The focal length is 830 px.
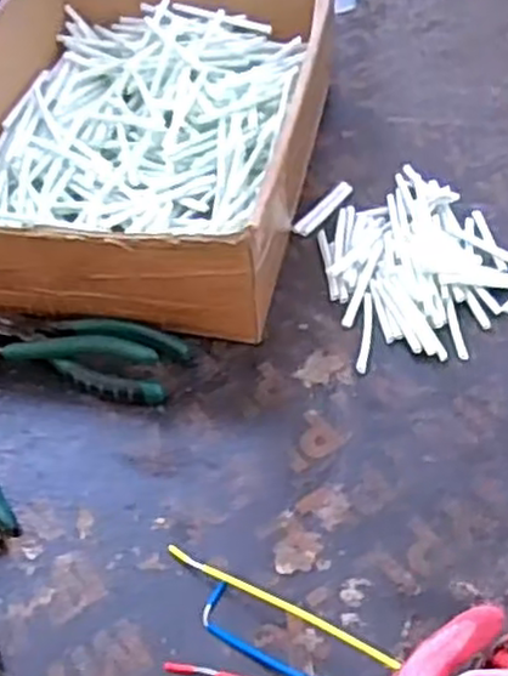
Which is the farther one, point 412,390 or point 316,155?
point 316,155

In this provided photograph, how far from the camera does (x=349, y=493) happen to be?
1.471ft

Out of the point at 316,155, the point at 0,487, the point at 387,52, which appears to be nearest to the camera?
the point at 0,487

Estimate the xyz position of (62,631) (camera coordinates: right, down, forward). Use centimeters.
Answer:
(-9.5, 14.7, 40.8)

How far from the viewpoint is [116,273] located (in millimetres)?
490

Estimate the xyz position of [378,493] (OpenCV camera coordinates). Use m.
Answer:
(0.068, 0.086, 0.448)

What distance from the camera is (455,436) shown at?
18.49 inches

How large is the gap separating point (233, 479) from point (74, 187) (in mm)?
267

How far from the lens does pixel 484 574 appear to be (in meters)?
0.414

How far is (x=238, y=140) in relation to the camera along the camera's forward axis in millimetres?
598

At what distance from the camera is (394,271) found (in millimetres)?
547

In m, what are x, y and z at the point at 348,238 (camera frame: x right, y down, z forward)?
(0.065, -0.068, 0.575)

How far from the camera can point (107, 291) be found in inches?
20.09

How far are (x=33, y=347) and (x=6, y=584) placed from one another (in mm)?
150

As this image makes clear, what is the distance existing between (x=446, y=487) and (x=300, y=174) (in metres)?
0.280

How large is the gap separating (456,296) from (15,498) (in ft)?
0.971

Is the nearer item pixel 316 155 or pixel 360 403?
pixel 360 403

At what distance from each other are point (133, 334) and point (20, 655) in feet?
0.661

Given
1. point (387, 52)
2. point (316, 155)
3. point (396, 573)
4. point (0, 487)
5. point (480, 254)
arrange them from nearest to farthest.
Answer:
point (396, 573), point (0, 487), point (480, 254), point (316, 155), point (387, 52)

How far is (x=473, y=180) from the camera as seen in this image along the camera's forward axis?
2.063 ft

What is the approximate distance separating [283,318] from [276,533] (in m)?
0.155

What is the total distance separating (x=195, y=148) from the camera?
0.611 m

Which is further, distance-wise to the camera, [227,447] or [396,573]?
[227,447]
